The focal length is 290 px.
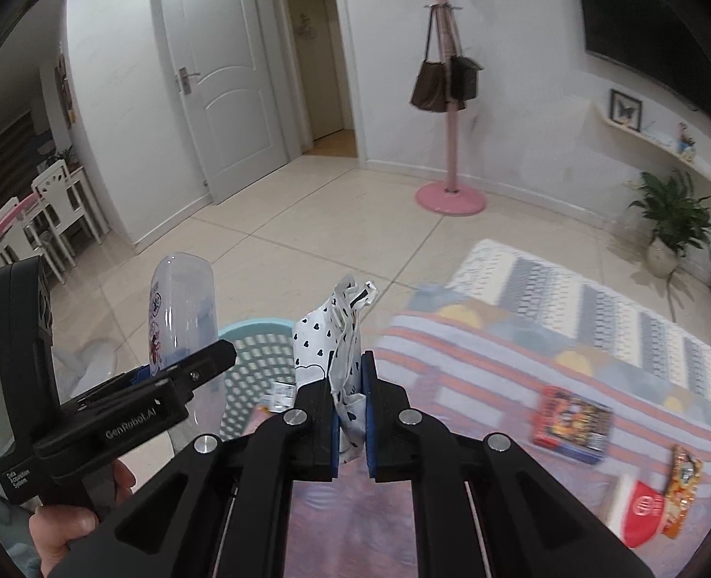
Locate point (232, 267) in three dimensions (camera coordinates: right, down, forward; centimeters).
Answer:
(-53.9, -9.5, 118.2)

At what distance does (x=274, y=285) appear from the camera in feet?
3.451

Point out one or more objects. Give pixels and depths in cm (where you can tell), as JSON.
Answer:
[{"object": "colourful flat box", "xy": [574, 423], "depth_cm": 19.4}, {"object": "crumpled white wrapper", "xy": [333, 329], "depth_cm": 13.8}, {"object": "orange snack packet", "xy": [682, 489]}, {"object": "red cup", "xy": [640, 514]}, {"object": "potted plant", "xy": [668, 218]}, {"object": "pink coat stand", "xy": [450, 129], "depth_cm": 114.3}]

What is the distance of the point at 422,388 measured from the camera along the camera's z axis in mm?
275

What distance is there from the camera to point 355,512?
191 millimetres

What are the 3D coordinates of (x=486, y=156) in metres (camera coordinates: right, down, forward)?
(0.715, -0.723, 1.335)

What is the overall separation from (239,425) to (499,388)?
474 millimetres

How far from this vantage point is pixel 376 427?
0.075 meters

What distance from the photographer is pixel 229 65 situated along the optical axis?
138.7 cm

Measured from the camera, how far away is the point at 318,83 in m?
2.419

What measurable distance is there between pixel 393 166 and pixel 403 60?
703 millimetres

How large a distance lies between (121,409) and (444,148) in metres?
1.726

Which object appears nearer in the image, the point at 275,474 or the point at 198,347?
the point at 275,474

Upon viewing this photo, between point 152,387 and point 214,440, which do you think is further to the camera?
point 152,387

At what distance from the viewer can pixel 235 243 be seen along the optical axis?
134.0 centimetres

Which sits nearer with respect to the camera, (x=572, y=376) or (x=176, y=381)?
(x=176, y=381)

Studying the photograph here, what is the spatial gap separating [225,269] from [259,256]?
16.4cm

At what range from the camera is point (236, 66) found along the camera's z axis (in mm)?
1437
